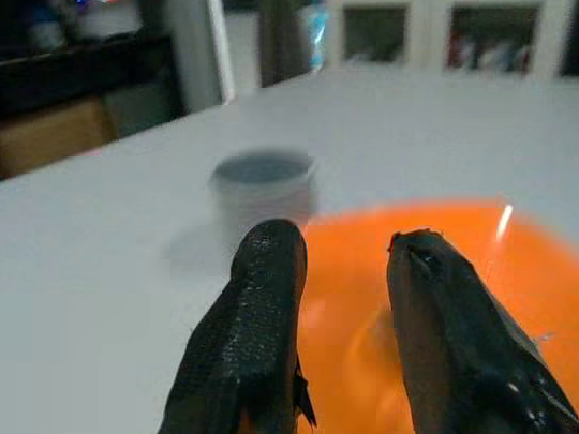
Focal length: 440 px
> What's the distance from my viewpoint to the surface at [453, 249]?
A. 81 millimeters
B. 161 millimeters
A. 81 millimeters
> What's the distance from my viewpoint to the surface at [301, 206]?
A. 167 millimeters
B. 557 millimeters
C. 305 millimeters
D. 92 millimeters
C. 305 millimeters
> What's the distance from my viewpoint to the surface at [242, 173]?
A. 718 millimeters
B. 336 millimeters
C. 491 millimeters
B. 336 millimeters
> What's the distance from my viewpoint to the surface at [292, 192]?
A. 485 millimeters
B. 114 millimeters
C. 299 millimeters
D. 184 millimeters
C. 299 millimeters
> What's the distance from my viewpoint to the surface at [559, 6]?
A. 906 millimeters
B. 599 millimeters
A. 906 millimeters
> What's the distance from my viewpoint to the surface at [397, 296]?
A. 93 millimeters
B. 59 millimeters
A. 93 millimeters
